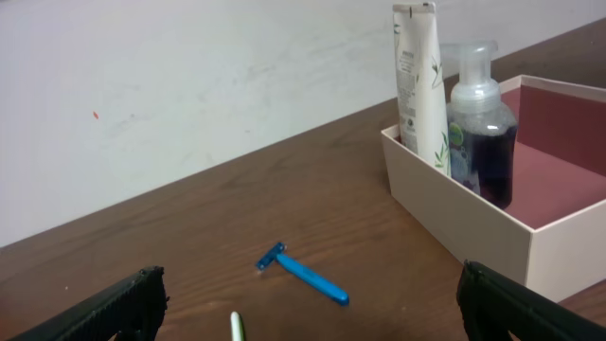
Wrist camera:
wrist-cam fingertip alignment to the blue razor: 2cm right, then 15cm down
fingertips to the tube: 11cm right, then 1cm up, then 22cm forward
